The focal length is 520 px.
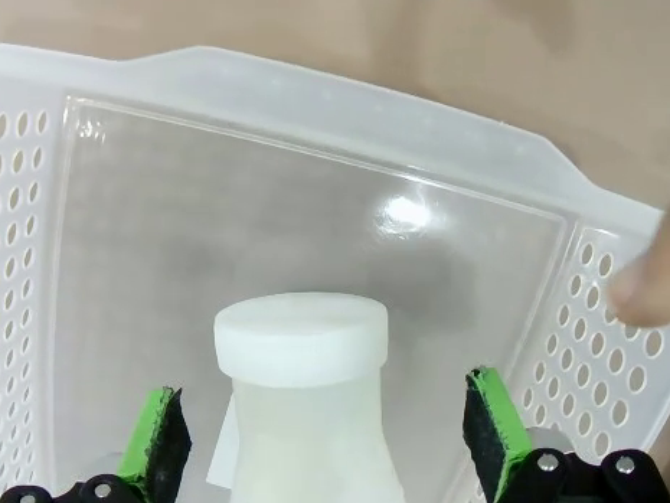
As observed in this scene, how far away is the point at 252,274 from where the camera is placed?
7.20 inches

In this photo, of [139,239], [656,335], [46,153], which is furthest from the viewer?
[139,239]

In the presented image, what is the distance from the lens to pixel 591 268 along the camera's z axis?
0.17m

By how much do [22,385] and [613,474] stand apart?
19.7cm

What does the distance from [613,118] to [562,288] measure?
0.222 feet

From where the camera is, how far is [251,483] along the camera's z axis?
14.1cm

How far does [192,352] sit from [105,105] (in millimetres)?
96

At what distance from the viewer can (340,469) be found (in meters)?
0.14

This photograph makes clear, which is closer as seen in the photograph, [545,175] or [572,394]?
[545,175]

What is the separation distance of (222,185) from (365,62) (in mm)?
63

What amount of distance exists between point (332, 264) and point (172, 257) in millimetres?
57

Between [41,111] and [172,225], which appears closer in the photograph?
[41,111]

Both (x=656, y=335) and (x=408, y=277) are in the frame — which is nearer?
(x=656, y=335)

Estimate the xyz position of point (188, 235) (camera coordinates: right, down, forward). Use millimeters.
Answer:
(-51, -6, 177)

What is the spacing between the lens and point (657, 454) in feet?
0.74

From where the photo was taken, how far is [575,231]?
0.600 ft

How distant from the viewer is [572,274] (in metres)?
0.18

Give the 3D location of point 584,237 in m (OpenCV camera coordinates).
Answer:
(0.092, -0.005, 0.178)

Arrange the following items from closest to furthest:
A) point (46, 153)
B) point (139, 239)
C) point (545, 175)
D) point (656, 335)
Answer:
point (545, 175) → point (656, 335) → point (46, 153) → point (139, 239)

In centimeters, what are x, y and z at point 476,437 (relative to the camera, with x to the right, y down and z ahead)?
(3.8, 4.9, 12.8)

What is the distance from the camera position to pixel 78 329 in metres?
0.18

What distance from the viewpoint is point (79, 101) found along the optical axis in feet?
0.53
